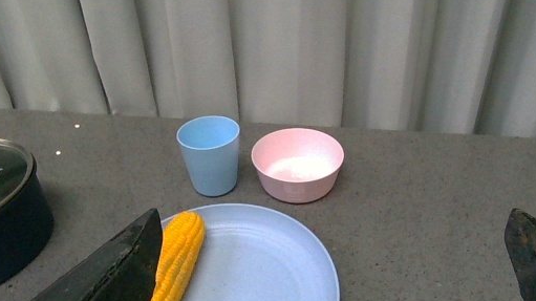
### From the middle of the image, which direction, left or right, should a sideways sweep go so that it meets the corn on its way to the border?
left

### Which way should the wrist camera pan, left or right, to bring the corn to the middle of the image?
left

